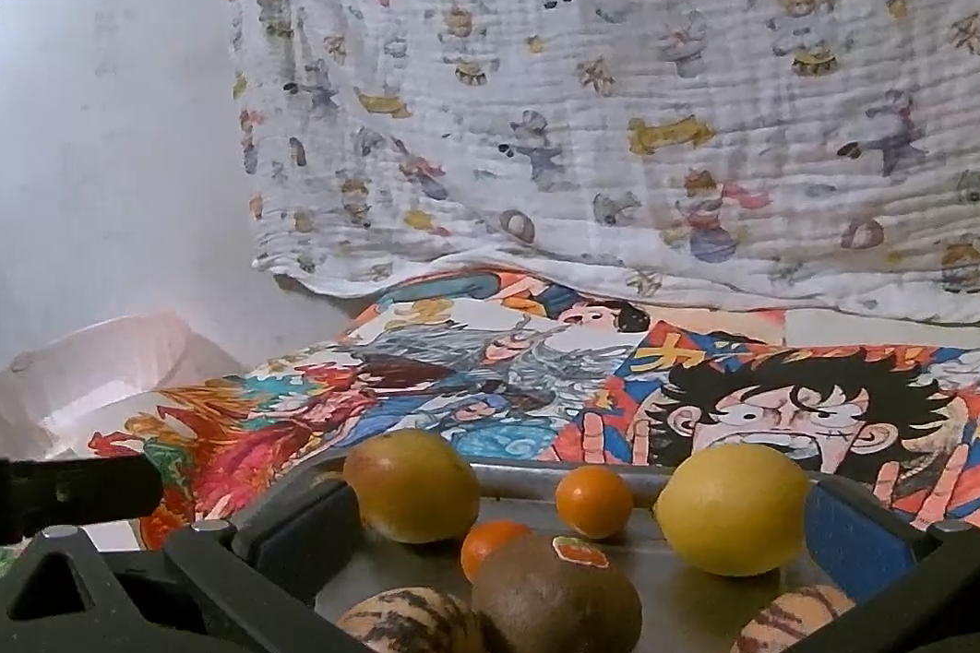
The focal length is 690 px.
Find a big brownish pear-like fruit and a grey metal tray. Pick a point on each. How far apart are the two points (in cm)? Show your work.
Big brownish pear-like fruit: at (413, 484), depth ≈ 29.8 cm
Grey metal tray: at (667, 565), depth ≈ 28.4 cm
Offset across the image ≈ 11.7 cm
Depth offset = 29.8 - 28.4 = 1.4 cm
Total distance = sqrt(offset across the image^2 + depth offset^2) = sqrt(11.7^2 + 1.4^2) = 11.8 cm
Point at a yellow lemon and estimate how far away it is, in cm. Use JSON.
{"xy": [734, 507], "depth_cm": 25.8}
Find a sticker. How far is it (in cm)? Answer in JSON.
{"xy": [580, 554], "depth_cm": 22.4}
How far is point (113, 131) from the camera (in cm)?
97.5
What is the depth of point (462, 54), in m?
0.625
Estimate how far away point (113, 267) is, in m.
1.095
